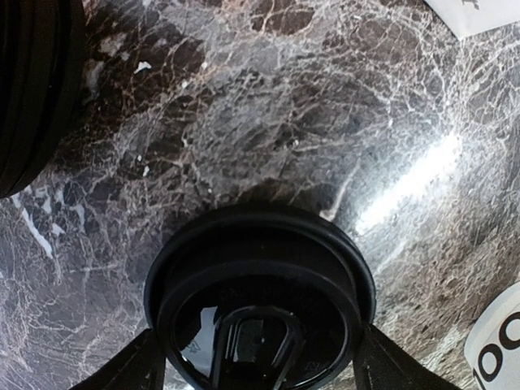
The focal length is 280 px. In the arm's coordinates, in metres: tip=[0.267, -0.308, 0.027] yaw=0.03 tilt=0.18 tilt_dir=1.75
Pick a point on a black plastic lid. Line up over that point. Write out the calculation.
Black plastic lid: at (260, 296)
Spot straight below the gripper: (259, 343)
Offset right in the image ≈ 0.000 m
Offset up in the image ≈ 0.028 m
Image right, in the arm's axes = (cos(yaw), sin(yaw)) = (cos(0.03), sin(0.03)) = (1.000, 0.030)
Image up, in the arm's axes = (-sin(yaw), cos(yaw)) = (-0.030, 1.000)
Move = offset right × image right + offset up × image up = 0.000 × (1.000, 0.030) + 0.028 × (-0.030, 1.000) = (-0.001, 0.028) m
Target = tip + move = (0.267, -0.308) + (-0.001, 0.028) = (0.266, -0.280) m
Length of the move = √((-0.001)² + 0.028²) = 0.028 m
Already lined up (within 0.02 m)? 0.028 ≥ 0.02, so no
